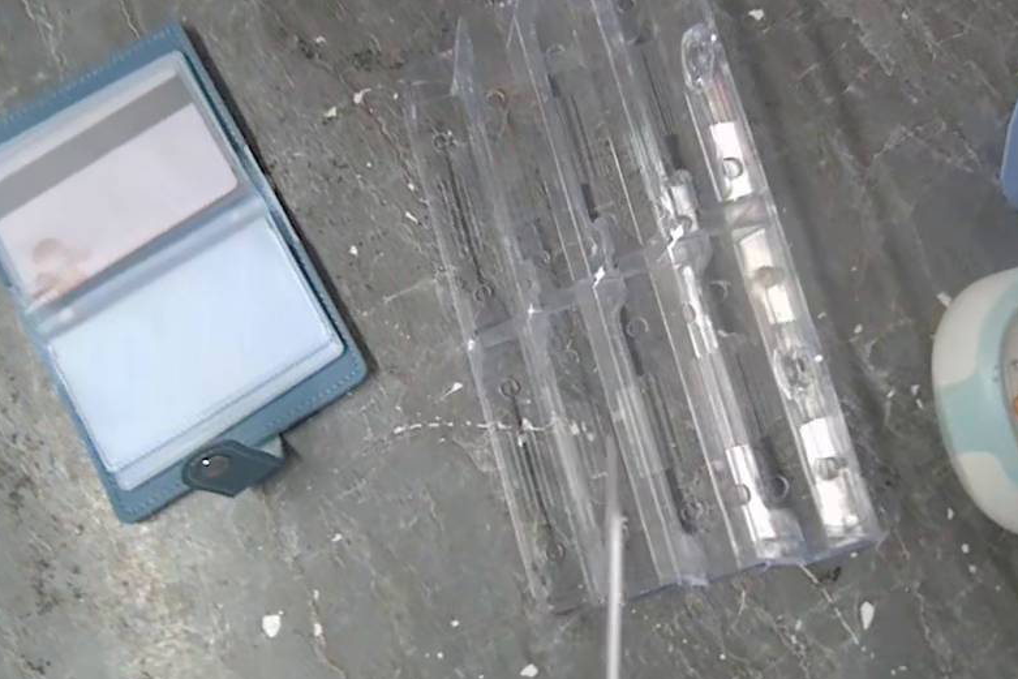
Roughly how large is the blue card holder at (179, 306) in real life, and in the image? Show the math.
Actual size ≈ 17.0 cm
Edges: (64, 89), (263, 479)
Size in pixels = √((263 - 64)² + (479 - 89)²) = 438 px
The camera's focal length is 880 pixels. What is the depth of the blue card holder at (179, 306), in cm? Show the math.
Depth = focal length × actual size / size in pixels = 880 × 17.0 / 438 = 34.2 cm
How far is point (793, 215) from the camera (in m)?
0.361
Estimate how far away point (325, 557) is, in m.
0.331
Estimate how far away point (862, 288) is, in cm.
35.8
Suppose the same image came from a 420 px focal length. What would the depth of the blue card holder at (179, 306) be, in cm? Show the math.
Depth = focal length × actual size / size in pixels = 420 × 17.0 / 438 = 16.3 cm
